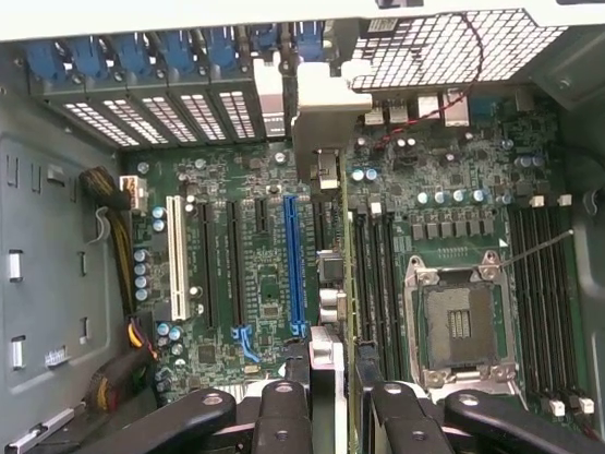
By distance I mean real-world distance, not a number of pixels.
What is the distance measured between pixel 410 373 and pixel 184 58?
0.807ft

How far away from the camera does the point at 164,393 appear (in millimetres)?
297

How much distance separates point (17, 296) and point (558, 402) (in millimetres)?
329

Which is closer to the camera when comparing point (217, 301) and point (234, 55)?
point (234, 55)

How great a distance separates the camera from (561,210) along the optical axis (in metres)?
0.31

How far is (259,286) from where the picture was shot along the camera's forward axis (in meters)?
0.30

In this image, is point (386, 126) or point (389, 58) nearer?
point (389, 58)

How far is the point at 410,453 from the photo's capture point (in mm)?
79

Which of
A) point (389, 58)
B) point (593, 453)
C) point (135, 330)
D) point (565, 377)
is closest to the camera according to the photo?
point (593, 453)

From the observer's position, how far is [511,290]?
0.31 metres

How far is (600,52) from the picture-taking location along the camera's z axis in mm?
220

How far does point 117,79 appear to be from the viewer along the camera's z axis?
8.08 inches

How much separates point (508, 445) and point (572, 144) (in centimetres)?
28.6

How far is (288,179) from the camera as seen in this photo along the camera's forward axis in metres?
0.31

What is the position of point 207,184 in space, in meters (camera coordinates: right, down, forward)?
(-0.069, -0.030, 0.311)

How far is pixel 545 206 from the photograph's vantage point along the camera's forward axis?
0.30m

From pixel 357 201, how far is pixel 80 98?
0.18 metres

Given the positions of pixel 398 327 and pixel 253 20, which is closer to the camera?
pixel 253 20

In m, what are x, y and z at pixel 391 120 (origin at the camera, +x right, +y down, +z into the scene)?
(0.063, -0.075, 0.302)

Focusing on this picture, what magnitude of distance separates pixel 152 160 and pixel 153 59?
0.391ft

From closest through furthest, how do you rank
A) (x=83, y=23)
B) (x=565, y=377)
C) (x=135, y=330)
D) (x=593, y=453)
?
(x=593, y=453)
(x=83, y=23)
(x=135, y=330)
(x=565, y=377)

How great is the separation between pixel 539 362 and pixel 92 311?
11.92 inches

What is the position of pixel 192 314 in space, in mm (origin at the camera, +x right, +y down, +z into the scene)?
(-77, 62, 301)
